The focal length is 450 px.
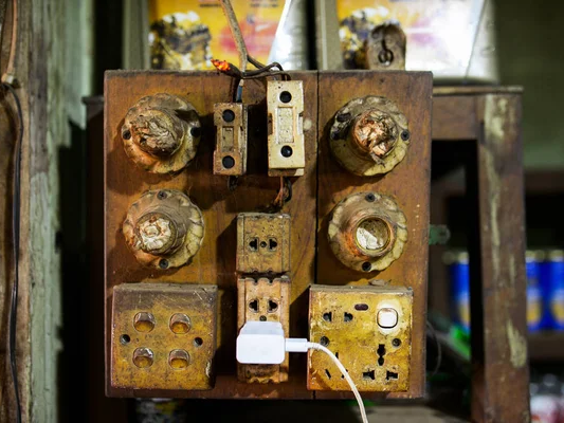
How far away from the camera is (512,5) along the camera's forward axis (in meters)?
1.49

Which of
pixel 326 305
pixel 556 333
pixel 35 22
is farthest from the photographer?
pixel 556 333

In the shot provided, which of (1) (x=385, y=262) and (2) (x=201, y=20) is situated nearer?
(1) (x=385, y=262)

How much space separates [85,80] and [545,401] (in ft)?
4.75

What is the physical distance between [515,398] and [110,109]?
0.89m

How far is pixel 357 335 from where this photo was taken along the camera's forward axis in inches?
25.2

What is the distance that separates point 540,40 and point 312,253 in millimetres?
1292

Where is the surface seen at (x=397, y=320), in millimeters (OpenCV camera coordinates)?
(166, 158, 639)

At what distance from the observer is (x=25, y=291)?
0.76 m

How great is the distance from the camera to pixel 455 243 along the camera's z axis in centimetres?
161

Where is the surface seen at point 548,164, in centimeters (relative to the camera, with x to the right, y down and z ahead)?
(91, -16, 151)

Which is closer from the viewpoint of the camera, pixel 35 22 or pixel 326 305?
pixel 326 305

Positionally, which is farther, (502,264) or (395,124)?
(502,264)

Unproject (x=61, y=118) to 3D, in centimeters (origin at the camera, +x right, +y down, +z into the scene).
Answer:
(-42, -18, 86)

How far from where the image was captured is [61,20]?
0.87m

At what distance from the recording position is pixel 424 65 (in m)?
0.92

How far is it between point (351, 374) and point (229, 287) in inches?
9.1

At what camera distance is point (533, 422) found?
121 cm

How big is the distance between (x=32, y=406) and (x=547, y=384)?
138 cm

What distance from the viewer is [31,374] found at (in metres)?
0.76

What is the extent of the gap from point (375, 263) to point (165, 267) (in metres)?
0.33

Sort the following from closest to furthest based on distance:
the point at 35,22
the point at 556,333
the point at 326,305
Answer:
the point at 326,305
the point at 35,22
the point at 556,333

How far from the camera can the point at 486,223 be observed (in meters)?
0.85
